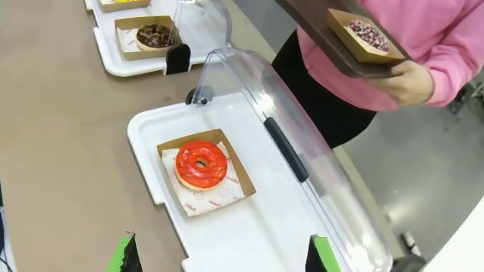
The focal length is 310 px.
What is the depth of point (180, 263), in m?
0.464
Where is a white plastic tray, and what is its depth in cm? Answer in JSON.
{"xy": [245, 249], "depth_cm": 49.3}
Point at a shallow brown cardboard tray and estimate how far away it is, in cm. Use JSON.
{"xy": [109, 8], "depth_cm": 71.5}
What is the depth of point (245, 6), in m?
2.550
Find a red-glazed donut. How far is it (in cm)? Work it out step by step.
Position in the image: (202, 163)
Opposite edges: (175, 165), (227, 165)
Size in the image = 227 − 175 = 52 px
Actual size ≈ 8.7 cm
Depth = focal length × actual size ÷ size in the image = 310 × 8.7 ÷ 52 = 51.9 cm
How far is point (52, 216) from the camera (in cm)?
45.0
